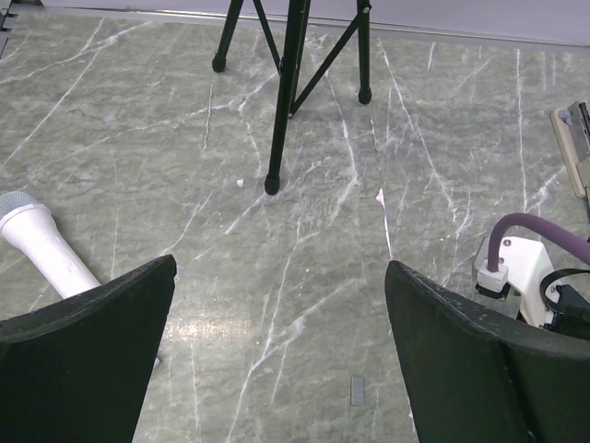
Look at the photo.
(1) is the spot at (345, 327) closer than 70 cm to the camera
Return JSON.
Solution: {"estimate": true}
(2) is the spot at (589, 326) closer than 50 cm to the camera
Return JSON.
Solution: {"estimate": true}
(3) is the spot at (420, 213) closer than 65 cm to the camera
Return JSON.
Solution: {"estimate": true}
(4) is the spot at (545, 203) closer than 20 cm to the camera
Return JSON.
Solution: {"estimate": false}
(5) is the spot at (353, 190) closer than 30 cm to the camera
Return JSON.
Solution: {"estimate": false}
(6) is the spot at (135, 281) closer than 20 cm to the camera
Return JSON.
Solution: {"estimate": true}
